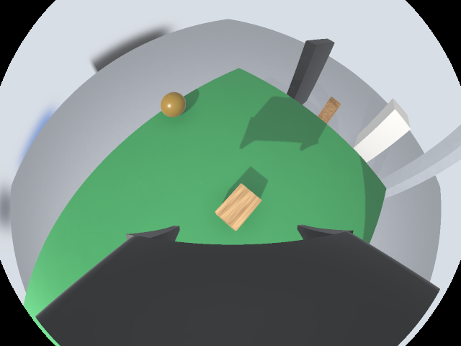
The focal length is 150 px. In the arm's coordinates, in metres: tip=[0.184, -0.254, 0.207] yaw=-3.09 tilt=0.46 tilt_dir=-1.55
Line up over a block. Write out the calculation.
Block: at (238, 207)
Spot straight below the gripper: (233, 231)
Error right in the picture: about 0.005 m
Error up in the picture: about 0.034 m
Picture right, in the arm's axes = (cos(yaw), sin(yaw)) = (cos(-3.09), sin(-3.09)) = (-0.999, -0.052)
Picture up, in the arm's axes = (-sin(yaw), cos(yaw)) = (0.052, -0.999)
Move = error right * picture right + error up * picture up = 0.005 * (-0.999, -0.052) + 0.034 * (0.052, -0.999) = (-0.003, -0.034) m
New position = tip + move = (0.184, -0.254) + (-0.003, -0.034) = (0.181, -0.288) m
Distance to move = sqrt((-0.003)^2 + (-0.034)^2) = 0.034 m
Lined up already (within 0.02 m)? 0.034 >= 0.02, so no
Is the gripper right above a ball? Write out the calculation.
Ball: at (173, 104)
Spot straight below the gripper: (233, 231)
Error right in the picture: about -0.123 m
Error up in the picture: about 0.227 m
Picture right, in the arm's axes = (cos(yaw), sin(yaw)) = (cos(-3.09), sin(-3.09)) = (-0.999, -0.052)
Picture up, in the arm's axes = (-sin(yaw), cos(yaw)) = (0.052, -0.999)
Move = error right * picture right + error up * picture up = -0.123 * (-0.999, -0.052) + 0.227 * (0.052, -0.999) = (0.135, -0.220) m
New position = tip + move = (0.184, -0.254) + (0.135, -0.220) = (0.319, -0.474) m
Distance to move = sqrt(0.135^2 + (-0.220)^2) = 0.258 m
Lined up (within 0.02 m)? 0.258 >= 0.02, so no
